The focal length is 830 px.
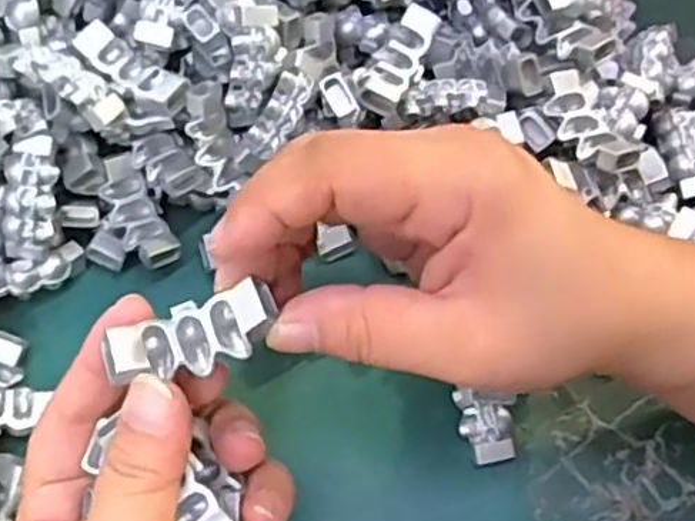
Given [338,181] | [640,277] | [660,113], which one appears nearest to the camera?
[338,181]

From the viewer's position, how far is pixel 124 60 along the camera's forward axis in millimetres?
316

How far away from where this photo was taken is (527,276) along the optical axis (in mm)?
211

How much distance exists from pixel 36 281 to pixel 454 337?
0.596ft

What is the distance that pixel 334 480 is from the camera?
310 millimetres

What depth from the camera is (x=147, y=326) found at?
0.744 ft

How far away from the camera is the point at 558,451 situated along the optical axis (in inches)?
12.35

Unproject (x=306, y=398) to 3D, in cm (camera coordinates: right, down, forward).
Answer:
(-1.6, 5.3, 32.1)

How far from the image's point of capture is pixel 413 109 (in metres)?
0.328

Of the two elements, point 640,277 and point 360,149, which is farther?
point 640,277

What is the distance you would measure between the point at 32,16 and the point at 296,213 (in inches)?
6.62

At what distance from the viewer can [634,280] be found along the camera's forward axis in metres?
0.228

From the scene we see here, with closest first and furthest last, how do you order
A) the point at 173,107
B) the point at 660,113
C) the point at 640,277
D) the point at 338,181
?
1. the point at 338,181
2. the point at 640,277
3. the point at 173,107
4. the point at 660,113

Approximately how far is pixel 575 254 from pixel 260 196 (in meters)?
0.082

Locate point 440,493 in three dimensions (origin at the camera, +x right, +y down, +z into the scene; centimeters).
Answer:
(3.4, 8.6, 30.9)

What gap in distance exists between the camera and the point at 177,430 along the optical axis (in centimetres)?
21.8

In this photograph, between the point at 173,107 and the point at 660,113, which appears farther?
the point at 660,113

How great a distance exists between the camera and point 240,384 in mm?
323

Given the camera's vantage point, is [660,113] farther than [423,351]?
Yes

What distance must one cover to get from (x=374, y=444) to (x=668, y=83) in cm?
19.4

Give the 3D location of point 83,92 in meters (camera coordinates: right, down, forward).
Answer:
(-0.095, -0.060, 0.297)

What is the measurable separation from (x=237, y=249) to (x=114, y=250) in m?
0.135

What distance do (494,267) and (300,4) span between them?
16.1 centimetres
